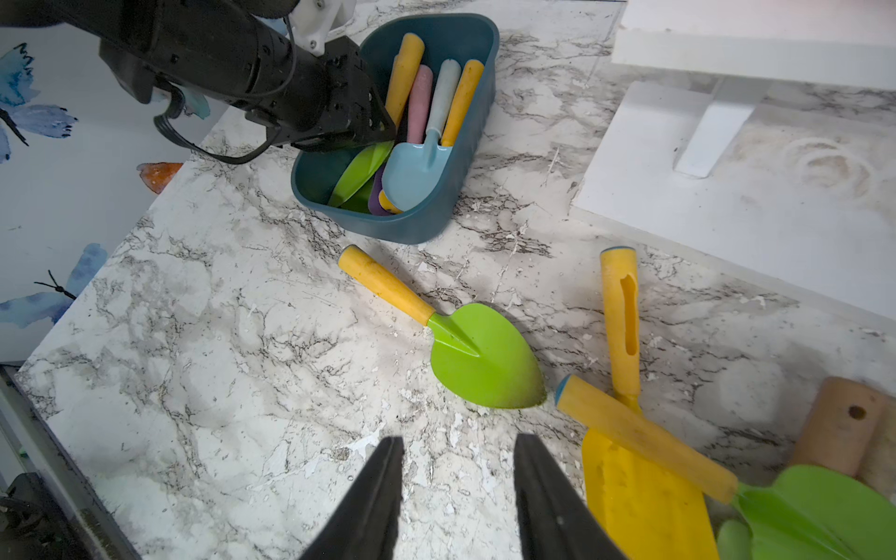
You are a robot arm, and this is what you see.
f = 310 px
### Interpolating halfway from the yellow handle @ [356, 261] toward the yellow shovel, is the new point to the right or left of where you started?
right

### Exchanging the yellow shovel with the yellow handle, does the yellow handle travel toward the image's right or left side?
right

